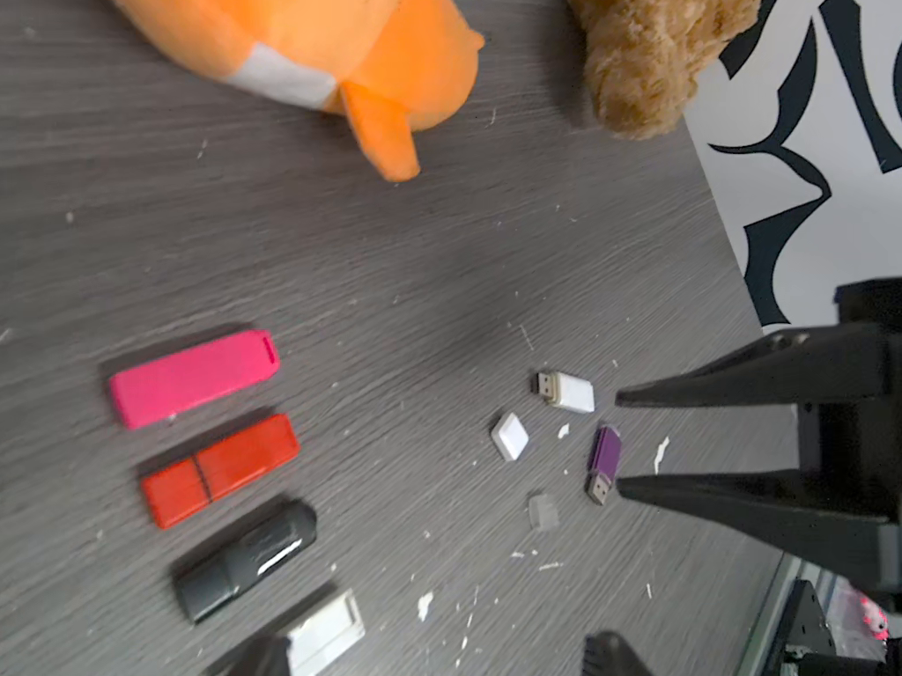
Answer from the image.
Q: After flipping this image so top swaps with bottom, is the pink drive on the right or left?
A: left
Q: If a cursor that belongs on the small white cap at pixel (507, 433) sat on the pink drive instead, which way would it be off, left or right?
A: left
